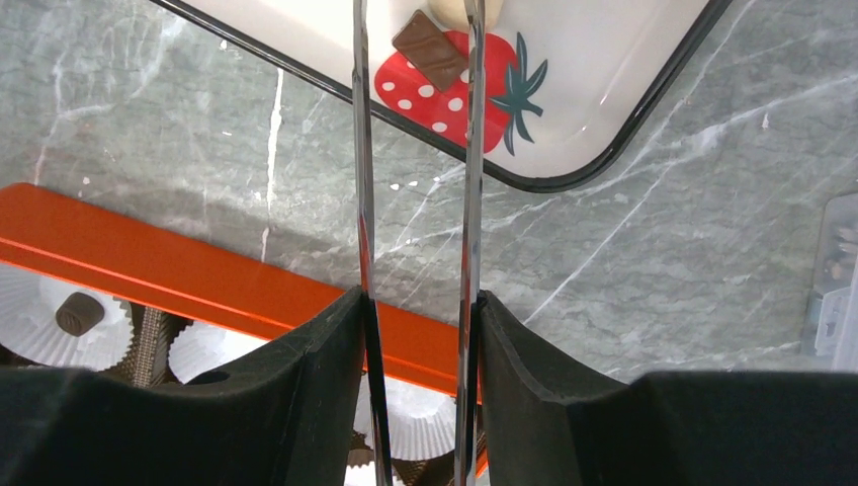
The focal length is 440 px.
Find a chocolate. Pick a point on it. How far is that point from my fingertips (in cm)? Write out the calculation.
Where the fingertips would meet: at (419, 296), depth ~ 14.9 cm
Chocolate: at (421, 41), depth ~ 20.9 cm
Forward = object depth - fingertip depth = 20.9 - 14.9 = 6.0 cm
Right of the fingertips ~ -0.2 cm
Down from the fingertips ~ -11.4 cm
Total distance = sqrt(forward**2 + right**2 + down**2) = sqrt(6.0**2 + (-0.2)**2 + (-11.4)**2) = 12.9 cm
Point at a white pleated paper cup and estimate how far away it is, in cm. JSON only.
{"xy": [421, 409], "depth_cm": 31.9}
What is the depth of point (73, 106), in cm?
22.7
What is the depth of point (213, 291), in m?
0.233
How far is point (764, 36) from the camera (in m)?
0.220
